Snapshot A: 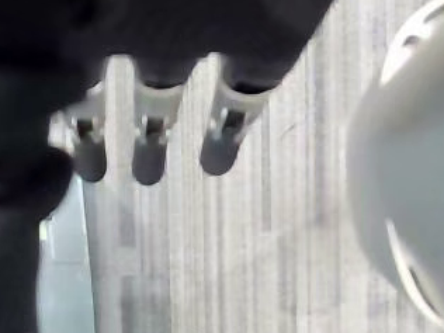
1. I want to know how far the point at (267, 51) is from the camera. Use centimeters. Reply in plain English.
The point at (267, 51) is at a depth of 9.5 cm.
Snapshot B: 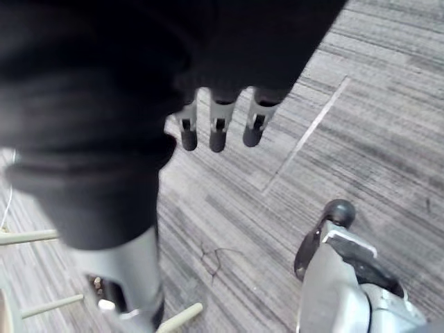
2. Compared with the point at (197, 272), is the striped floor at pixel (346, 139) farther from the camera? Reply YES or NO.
NO.
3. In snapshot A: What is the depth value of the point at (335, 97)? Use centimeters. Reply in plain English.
The estimated depth of the point at (335, 97) from the camera is 62.3 cm.
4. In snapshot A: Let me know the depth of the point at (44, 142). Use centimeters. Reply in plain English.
The camera sees the point at (44, 142) at a depth of 5.5 cm.
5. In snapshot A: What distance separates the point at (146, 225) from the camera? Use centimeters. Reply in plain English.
The point at (146, 225) is at a depth of 68.0 cm.
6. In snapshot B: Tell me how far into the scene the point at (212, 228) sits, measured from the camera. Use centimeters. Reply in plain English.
Seen from the camera, the point at (212, 228) lies at a depth of 58.4 cm.
